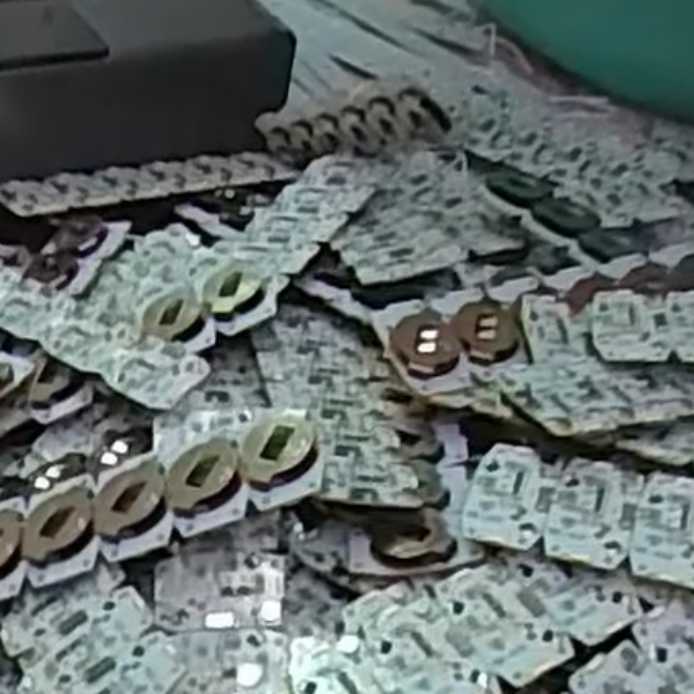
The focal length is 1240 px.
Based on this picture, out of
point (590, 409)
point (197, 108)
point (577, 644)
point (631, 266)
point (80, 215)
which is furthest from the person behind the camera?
point (197, 108)

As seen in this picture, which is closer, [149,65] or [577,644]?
[577,644]

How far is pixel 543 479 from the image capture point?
0.921ft

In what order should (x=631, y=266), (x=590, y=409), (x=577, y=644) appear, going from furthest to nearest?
(x=631, y=266) → (x=590, y=409) → (x=577, y=644)

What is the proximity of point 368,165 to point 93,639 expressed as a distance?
0.196 metres

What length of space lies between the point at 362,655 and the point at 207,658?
0.039 m

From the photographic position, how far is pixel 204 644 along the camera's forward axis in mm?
275

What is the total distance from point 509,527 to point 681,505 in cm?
3.7

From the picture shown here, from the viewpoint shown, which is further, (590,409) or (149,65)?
(149,65)

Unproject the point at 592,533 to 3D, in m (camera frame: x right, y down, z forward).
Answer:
(0.052, 0.040, 0.268)

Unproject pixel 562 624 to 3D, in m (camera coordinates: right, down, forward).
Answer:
(0.045, 0.058, 0.258)

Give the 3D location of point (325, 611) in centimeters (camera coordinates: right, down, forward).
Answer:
(-0.5, 6.1, 28.3)

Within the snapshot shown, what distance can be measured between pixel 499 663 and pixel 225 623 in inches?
2.51

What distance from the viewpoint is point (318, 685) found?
0.251 meters

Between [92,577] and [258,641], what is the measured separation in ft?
0.131

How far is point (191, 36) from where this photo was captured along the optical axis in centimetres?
43.0

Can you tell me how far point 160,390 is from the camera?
299 mm

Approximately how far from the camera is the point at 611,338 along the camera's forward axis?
31.1 centimetres

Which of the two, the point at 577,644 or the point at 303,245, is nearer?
the point at 577,644

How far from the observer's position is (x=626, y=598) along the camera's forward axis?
0.858 feet

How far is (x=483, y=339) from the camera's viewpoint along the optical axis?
1.044ft

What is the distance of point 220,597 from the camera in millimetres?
280

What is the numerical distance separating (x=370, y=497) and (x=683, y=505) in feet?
0.222
